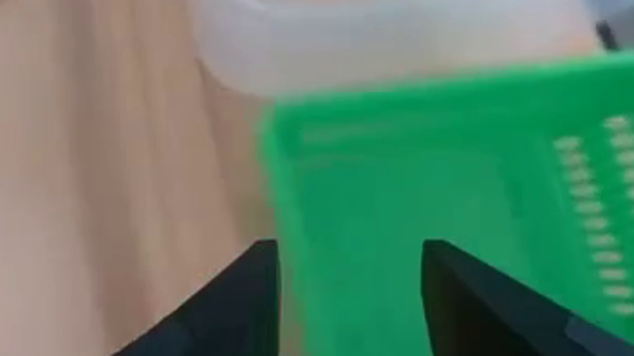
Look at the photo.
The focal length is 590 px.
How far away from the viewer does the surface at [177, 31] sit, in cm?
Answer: 40.1
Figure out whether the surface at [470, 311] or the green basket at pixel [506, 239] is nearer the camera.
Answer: surface at [470, 311]
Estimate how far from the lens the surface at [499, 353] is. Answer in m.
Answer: 0.076
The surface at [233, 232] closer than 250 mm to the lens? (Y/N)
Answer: N
